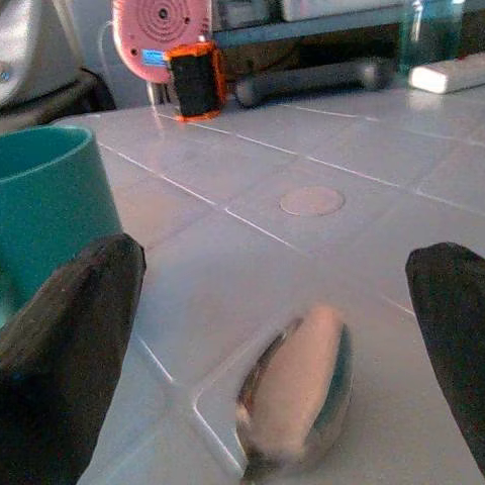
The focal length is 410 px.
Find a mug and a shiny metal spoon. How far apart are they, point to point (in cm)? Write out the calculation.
Mug: pixel (7, 206), depth ≈ 15.1 cm
Shiny metal spoon: pixel (277, 418), depth ≈ 13.9 cm
Difference in the image plane ≈ 12.3 cm
Depth difference = 15.1 − 13.9 = 1.2 cm
Total distance = √(difference in the image plane² + depth difference²) = √(12.3² + 1.2²) = 12.4 cm
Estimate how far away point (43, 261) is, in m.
0.167
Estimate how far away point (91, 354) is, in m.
0.071
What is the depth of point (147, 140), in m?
0.487
